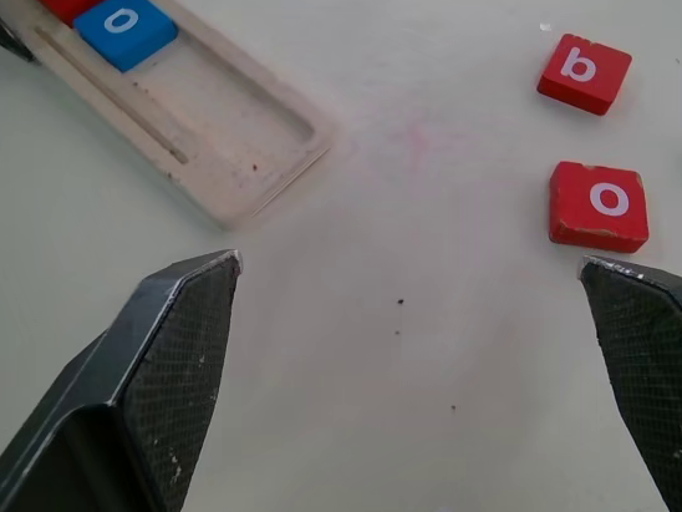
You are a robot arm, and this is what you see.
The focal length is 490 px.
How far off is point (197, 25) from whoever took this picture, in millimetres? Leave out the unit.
228
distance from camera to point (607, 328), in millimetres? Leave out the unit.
91
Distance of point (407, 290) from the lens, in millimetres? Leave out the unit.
165
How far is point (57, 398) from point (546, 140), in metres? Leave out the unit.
0.188
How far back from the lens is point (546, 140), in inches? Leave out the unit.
7.6
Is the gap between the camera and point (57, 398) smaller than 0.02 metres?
No
